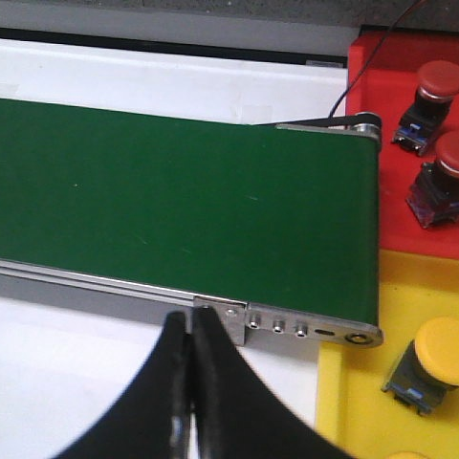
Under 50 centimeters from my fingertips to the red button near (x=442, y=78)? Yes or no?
yes
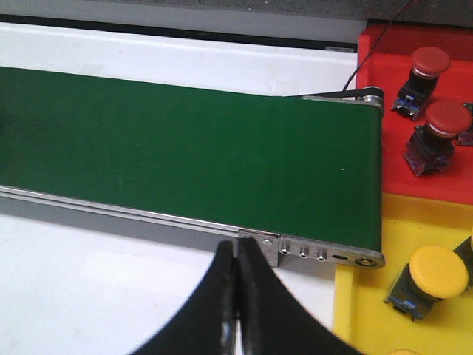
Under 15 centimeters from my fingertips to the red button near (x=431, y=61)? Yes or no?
no
